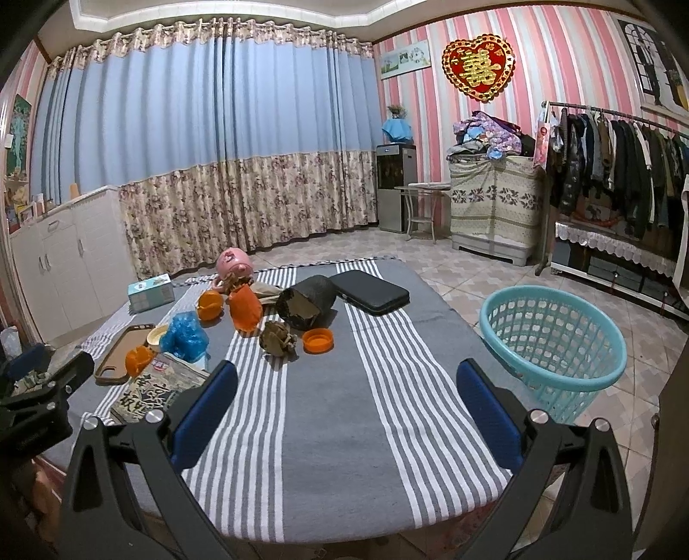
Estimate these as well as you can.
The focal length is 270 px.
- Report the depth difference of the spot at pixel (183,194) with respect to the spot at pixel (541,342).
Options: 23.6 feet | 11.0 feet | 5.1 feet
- 5.1 feet
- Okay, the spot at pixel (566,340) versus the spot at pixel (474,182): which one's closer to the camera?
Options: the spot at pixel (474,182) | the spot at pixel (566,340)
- the spot at pixel (566,340)
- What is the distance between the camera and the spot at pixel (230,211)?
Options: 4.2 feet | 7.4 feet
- 7.4 feet
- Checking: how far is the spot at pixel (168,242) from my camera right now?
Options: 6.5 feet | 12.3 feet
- 6.5 feet
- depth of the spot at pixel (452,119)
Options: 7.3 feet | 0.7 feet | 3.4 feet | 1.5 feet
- 7.3 feet
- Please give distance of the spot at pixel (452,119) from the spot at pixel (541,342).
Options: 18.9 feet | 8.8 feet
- 8.8 feet
